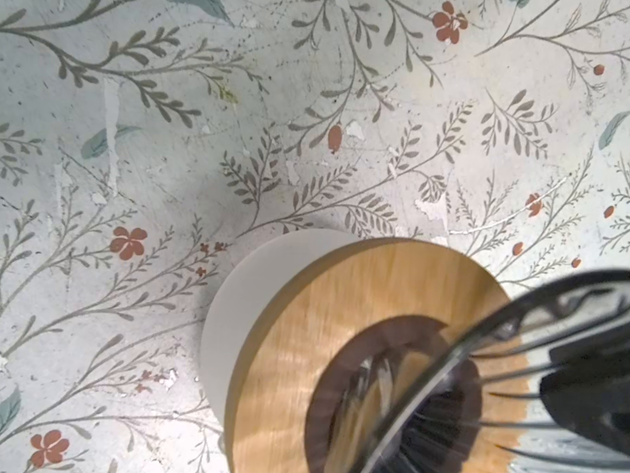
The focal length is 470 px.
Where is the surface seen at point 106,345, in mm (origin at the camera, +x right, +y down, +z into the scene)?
(-89, 44, 198)

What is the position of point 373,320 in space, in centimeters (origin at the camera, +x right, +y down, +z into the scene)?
(1.6, 2.2, 13.0)

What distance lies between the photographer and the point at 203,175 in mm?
206

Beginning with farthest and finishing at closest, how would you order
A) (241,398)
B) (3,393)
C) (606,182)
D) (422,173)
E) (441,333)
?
1. (606,182)
2. (422,173)
3. (3,393)
4. (441,333)
5. (241,398)

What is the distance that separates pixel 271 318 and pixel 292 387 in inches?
0.73

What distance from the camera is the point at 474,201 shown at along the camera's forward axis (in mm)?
260

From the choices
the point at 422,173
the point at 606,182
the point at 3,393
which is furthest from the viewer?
the point at 606,182

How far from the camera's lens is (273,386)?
122 mm

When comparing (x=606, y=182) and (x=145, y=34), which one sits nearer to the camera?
(x=145, y=34)

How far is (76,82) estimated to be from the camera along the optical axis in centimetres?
18.5

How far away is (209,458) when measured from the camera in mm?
219

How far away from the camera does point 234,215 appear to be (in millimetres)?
213

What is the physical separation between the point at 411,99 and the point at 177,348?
0.16 metres

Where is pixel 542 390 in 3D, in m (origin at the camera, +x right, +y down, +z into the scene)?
(0.058, 0.037, 0.119)

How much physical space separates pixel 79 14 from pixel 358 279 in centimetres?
14.5

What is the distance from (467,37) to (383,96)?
55 mm

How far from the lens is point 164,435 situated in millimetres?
211

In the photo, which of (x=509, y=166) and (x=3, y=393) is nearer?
(x=3, y=393)

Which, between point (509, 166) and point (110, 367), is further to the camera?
point (509, 166)

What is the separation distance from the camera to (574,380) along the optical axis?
11.2 centimetres

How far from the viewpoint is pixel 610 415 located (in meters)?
0.11

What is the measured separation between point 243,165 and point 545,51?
17.6 cm
